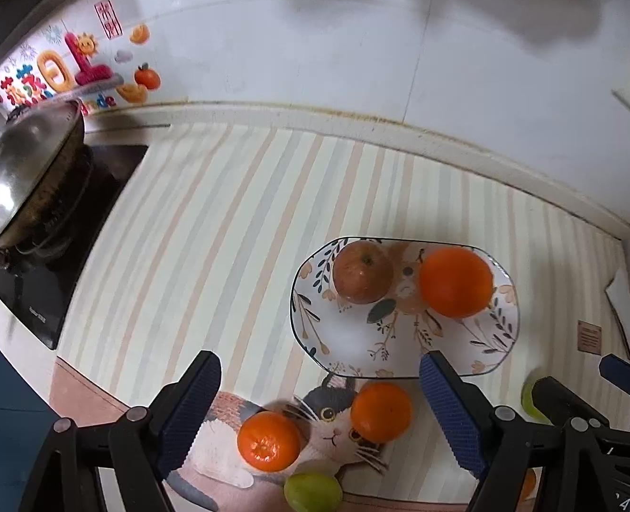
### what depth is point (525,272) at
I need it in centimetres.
Close to 34 cm.

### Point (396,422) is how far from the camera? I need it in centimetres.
24 cm from the camera.

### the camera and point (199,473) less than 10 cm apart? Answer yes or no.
no

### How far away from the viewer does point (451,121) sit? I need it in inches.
I'd estimate 14 in.

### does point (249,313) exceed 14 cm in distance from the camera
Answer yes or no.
yes

